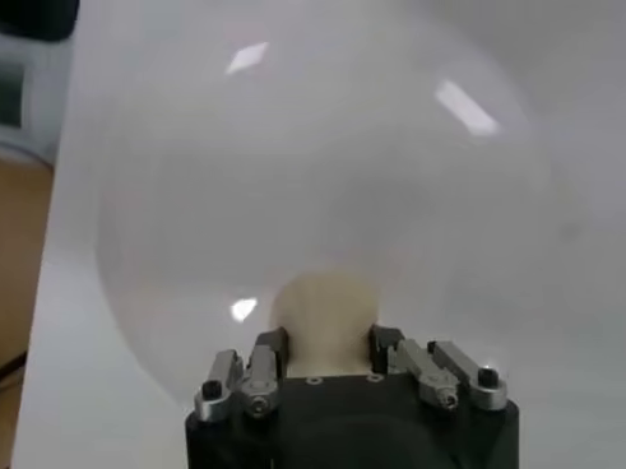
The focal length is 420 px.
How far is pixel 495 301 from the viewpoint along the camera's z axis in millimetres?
302

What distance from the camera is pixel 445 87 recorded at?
0.30 meters

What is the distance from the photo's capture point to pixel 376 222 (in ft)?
0.98

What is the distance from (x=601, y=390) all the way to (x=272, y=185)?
0.921 ft

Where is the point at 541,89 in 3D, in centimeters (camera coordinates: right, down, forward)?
(16.6, -10.5, 30.8)

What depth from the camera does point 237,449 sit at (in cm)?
12.6

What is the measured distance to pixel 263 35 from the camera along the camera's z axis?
0.29 metres

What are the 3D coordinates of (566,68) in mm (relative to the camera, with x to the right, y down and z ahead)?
(185, -122, 310)

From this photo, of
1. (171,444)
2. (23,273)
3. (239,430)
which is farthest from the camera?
(23,273)

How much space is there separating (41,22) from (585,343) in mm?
982

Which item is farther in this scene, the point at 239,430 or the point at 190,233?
the point at 190,233

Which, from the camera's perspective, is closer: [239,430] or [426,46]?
[239,430]

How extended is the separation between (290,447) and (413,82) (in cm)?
25.8

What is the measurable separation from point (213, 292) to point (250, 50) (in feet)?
0.56

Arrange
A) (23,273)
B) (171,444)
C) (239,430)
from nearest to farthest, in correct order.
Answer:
(239,430)
(171,444)
(23,273)

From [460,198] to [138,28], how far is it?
0.853ft

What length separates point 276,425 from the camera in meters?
0.14

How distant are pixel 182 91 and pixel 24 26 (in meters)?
0.71

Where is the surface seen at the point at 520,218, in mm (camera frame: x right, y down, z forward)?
(149, -11, 304)

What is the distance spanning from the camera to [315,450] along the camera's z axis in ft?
0.41

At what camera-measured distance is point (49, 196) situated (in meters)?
1.07

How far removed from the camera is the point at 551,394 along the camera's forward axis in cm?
30.3
